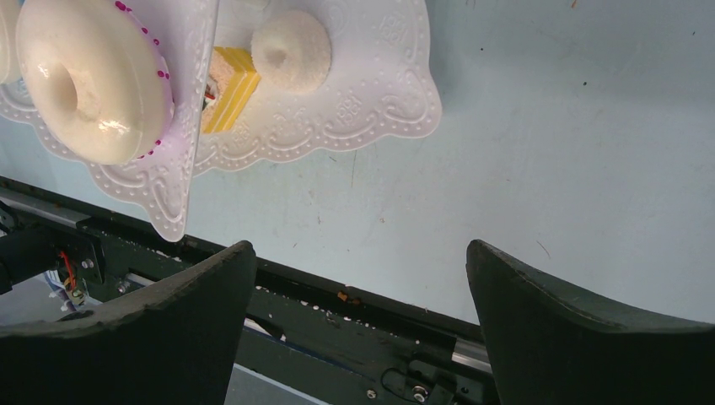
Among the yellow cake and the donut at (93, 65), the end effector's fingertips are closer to the donut.
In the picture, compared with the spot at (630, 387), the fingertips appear higher.
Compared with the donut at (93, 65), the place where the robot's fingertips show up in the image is lower.
